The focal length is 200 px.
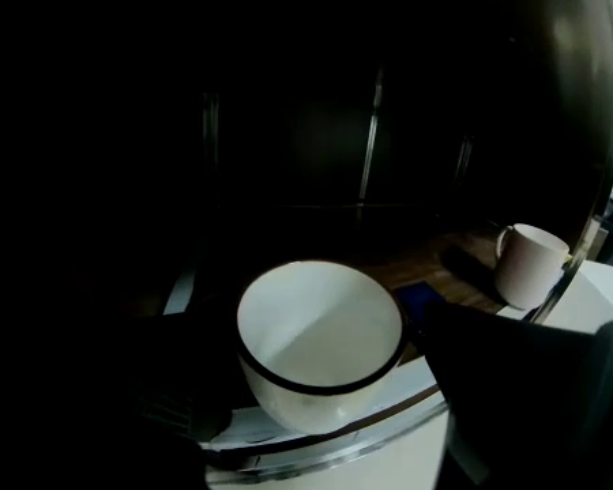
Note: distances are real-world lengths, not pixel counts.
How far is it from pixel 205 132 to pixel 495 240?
66.6 centimetres

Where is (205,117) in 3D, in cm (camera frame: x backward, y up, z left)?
(-32.7, 23.7, 19.9)

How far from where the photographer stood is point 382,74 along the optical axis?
1.185 feet

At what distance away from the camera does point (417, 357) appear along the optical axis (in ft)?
0.524

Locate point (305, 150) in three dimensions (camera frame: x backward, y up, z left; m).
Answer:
(-0.416, 0.206, 0.003)

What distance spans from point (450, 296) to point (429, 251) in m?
0.117

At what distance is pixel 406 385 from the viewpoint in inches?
5.70

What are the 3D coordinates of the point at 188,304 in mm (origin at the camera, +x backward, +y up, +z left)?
(-193, -62, 118)

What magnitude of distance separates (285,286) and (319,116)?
16.12 inches

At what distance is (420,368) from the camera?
152 mm

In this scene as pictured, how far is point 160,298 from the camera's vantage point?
0.625 ft

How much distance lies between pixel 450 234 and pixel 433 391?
1.132 feet

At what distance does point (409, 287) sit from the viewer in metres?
0.216

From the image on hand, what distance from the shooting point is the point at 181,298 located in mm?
198

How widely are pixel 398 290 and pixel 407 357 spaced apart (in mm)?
72

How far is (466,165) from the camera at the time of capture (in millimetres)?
525

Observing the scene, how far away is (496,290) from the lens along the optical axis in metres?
0.223

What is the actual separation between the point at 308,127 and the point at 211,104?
20.4 centimetres
